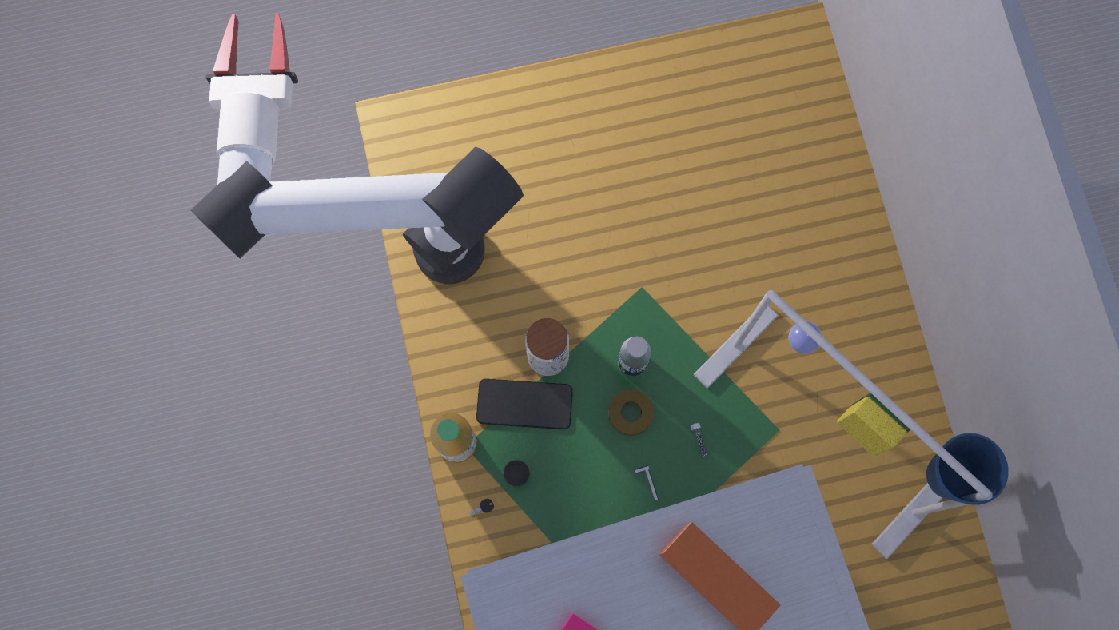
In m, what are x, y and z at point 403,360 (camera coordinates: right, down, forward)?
(-0.360, 0.104, 2.849)

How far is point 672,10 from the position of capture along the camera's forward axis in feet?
9.98

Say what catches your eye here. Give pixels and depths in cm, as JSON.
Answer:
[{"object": "ball", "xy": [516, 473], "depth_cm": 182.7}]

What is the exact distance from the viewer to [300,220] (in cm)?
150.3

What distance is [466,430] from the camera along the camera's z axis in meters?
1.76

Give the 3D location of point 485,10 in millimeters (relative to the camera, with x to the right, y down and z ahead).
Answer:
(-182, -749, 3044)

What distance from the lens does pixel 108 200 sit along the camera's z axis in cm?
293.7

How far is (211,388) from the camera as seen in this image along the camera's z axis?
283.6 centimetres

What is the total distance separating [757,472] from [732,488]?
599 mm

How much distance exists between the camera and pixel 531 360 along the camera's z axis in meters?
1.82

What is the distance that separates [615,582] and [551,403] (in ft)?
2.09

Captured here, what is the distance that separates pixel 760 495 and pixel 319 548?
1.68 meters

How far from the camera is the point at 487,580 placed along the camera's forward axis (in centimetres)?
126.4

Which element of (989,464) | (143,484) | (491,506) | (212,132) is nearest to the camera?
(989,464)

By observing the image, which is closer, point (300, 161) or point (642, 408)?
point (642, 408)

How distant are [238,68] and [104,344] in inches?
29.01

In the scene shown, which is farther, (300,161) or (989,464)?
(300,161)

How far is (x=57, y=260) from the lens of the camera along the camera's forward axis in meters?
2.90
